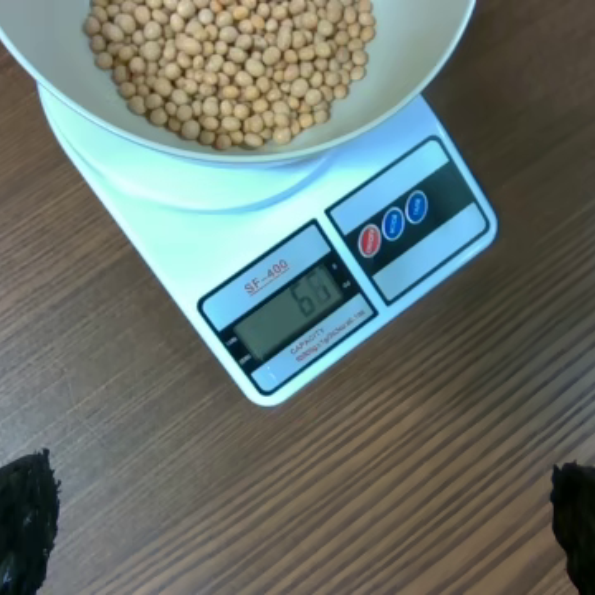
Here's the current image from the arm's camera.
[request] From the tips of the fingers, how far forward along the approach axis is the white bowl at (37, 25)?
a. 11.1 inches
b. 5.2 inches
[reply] b
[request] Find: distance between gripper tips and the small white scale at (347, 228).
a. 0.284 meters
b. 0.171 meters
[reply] b
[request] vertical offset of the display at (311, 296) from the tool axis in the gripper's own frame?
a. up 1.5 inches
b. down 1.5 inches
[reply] b
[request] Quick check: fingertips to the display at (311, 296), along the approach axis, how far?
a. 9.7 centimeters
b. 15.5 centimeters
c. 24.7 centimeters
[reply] b
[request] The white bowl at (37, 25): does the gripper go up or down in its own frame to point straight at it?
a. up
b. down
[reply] a
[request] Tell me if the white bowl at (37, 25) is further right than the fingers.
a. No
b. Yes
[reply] a
